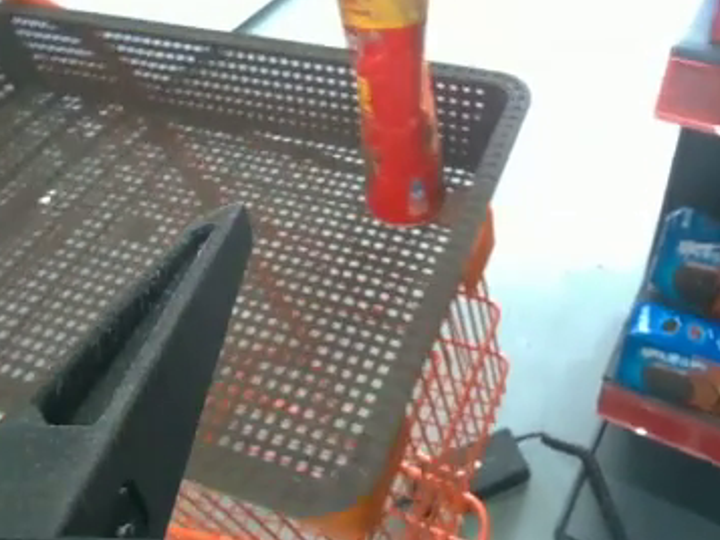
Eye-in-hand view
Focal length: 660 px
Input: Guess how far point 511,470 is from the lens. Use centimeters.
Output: 102.1 centimeters.
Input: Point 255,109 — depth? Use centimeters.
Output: 59.6 centimeters.
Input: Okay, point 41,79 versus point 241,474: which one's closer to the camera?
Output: Point 241,474.
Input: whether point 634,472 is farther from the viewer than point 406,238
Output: Yes.
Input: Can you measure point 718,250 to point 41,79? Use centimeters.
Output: 68.0 centimeters.
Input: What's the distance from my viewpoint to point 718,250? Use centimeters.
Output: 62.5 centimeters.
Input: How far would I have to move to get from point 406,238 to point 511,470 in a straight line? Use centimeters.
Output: 66.1 centimeters.
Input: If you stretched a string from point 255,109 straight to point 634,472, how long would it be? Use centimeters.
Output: 75.9 centimeters.
